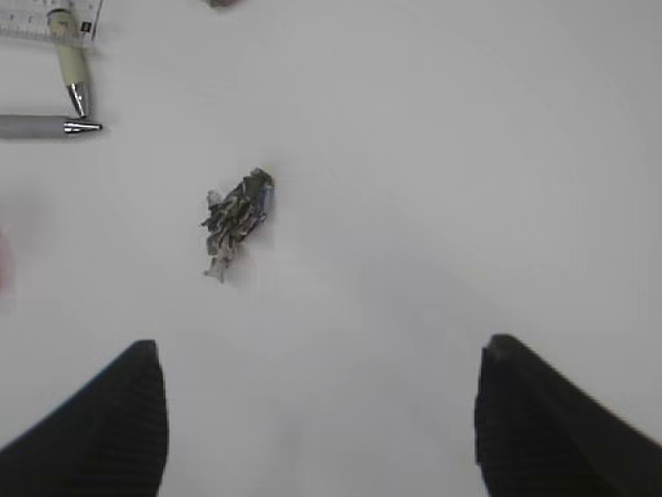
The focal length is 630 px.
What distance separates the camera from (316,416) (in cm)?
29.5

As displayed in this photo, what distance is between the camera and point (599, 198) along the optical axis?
288 mm

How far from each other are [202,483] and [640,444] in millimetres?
251

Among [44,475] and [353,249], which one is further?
[353,249]

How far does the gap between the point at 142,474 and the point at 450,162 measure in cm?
22.4

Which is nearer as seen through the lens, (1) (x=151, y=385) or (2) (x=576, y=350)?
(1) (x=151, y=385)

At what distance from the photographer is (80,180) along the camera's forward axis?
0.317 m

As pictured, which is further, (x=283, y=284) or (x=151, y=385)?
(x=283, y=284)

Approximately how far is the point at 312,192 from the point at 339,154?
2.2cm

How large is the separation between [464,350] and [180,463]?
142 millimetres

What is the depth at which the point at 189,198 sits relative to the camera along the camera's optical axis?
0.311 m

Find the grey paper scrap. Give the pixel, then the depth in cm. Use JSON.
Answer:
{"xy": [237, 214], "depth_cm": 29.2}

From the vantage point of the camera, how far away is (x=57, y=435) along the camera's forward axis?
0.279ft

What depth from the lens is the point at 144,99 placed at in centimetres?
31.8

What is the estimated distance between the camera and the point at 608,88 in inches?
11.48

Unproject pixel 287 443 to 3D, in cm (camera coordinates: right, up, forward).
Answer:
(-2.0, -8.9, 29.5)

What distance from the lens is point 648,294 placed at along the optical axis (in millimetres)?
283

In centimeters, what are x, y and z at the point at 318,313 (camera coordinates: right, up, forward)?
(-0.6, -3.1, 29.9)
